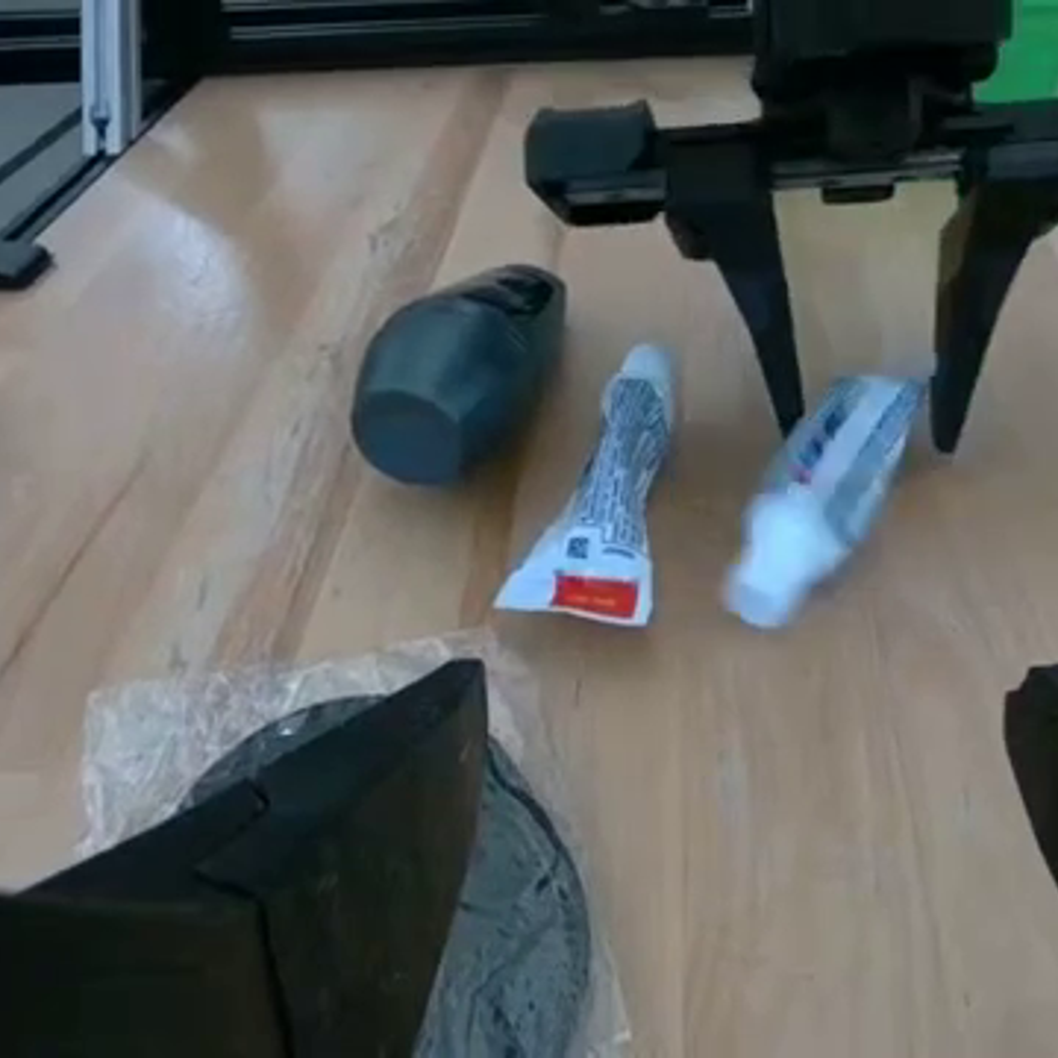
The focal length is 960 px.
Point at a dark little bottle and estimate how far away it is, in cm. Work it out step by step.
Location: (465, 348)
Edges: (379, 332), (533, 405)
Span in pixels = sqrt((533 - 379)**2 + (405 - 332)**2) = 170 px
Real span ~ 4.5 cm
Depth = focal length * real span / span in pixels = 960 * 4.5 / 170 = 25.4 cm
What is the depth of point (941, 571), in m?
0.239
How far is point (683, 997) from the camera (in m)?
0.168
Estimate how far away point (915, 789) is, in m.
0.196
